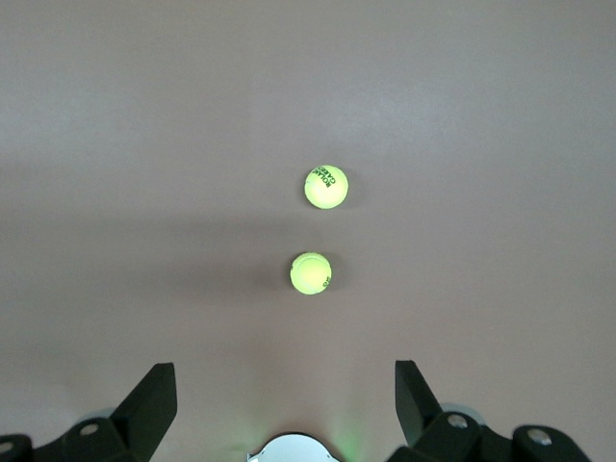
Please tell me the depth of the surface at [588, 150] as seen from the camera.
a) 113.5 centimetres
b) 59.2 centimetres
b) 59.2 centimetres
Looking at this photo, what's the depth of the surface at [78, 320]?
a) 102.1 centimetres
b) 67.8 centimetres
b) 67.8 centimetres
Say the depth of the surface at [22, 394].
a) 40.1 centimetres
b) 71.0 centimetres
b) 71.0 centimetres
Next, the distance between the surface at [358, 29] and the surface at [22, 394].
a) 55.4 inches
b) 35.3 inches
b) 35.3 inches
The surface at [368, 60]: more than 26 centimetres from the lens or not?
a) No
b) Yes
b) Yes
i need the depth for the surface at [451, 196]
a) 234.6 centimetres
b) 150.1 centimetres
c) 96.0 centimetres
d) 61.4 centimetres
d) 61.4 centimetres
